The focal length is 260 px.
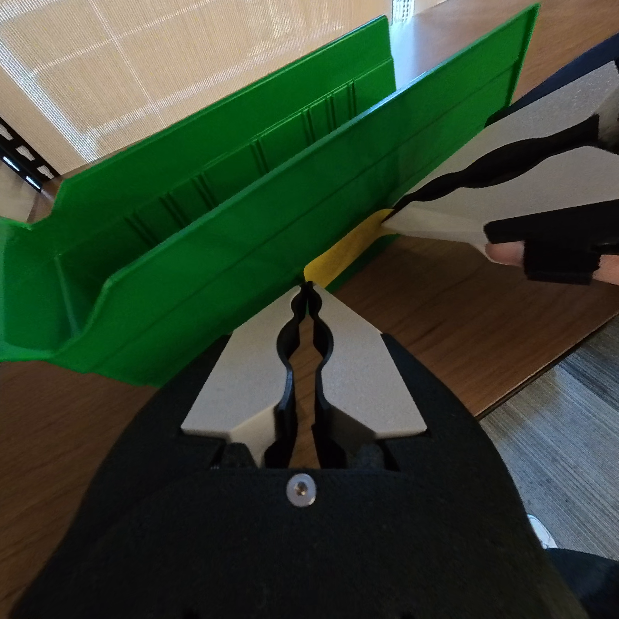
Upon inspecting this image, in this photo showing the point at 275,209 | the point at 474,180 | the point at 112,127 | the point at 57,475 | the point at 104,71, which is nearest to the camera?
the point at 275,209

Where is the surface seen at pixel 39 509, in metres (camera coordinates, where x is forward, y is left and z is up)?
(0.146, 0.151, -0.112)

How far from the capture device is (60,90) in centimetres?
37.8

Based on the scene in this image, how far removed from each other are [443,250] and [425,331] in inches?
2.77

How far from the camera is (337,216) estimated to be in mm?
135

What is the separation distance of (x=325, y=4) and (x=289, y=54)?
0.096m

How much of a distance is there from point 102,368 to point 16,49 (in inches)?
20.84

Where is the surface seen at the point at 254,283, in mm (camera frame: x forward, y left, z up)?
(124, 26, 12)

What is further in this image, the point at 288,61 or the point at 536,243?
the point at 288,61

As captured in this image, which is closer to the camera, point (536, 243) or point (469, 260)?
point (536, 243)

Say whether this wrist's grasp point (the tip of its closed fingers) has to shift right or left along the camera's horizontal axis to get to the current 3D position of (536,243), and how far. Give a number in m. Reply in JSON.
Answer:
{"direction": "right", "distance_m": 0.098}

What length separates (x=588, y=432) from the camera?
3.376 ft

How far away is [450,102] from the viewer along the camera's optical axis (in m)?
0.141

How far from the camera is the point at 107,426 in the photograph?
166mm

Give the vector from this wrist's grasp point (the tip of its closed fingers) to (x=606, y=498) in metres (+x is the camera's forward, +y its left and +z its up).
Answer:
(0.768, -1.052, -0.686)

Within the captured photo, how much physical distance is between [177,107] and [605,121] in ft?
1.854

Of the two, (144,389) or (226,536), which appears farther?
(144,389)

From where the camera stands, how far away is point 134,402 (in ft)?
0.560

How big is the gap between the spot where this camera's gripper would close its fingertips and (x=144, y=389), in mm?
132

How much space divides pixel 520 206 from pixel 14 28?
1.963 feet

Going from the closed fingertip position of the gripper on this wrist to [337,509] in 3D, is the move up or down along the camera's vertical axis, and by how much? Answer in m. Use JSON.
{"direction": "down", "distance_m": 0.051}

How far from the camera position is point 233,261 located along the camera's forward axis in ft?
0.355

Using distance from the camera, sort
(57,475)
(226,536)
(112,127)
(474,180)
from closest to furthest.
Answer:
(226,536) → (474,180) → (57,475) → (112,127)

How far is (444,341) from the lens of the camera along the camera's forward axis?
0.152 metres

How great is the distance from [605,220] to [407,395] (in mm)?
89

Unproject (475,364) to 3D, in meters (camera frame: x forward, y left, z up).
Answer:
(0.142, -0.090, -0.030)

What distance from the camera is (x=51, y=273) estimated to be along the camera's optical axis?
5.18 inches
